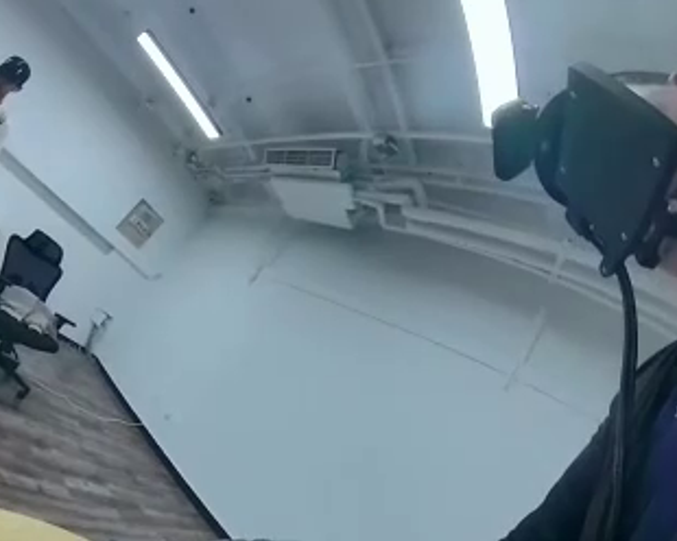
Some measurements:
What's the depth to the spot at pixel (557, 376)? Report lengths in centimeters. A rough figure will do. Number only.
229

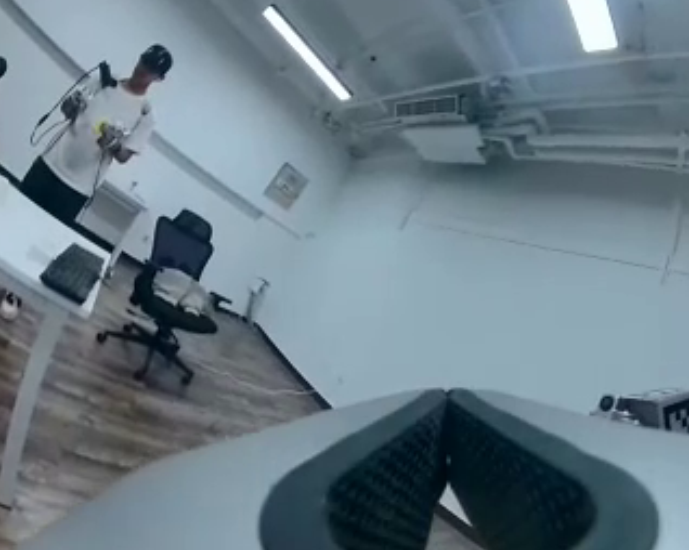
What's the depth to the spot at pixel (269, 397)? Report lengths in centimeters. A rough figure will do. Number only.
327

